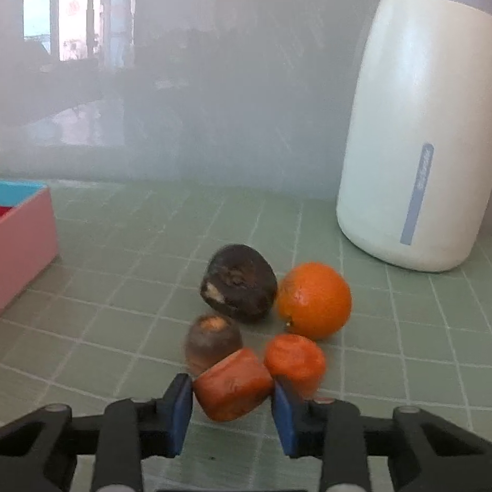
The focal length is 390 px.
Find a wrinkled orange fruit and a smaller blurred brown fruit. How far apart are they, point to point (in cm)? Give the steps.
Wrinkled orange fruit: at (295, 361), depth ≈ 18.2 cm
Smaller blurred brown fruit: at (212, 341), depth ≈ 19.2 cm
Gap across the image ≈ 4.0 cm
Depth gap = 19.2 − 18.2 = 1.0 cm
Distance = √(gap across the image² + depth gap²) = √(4.0² + 1.0²) = 4.1 cm
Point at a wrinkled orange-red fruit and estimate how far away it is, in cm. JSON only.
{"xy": [234, 391], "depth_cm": 12.8}
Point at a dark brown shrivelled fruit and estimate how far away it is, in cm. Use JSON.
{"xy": [238, 282], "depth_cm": 23.1}
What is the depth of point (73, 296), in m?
0.256
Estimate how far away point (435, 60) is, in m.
0.210
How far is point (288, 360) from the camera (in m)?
0.183
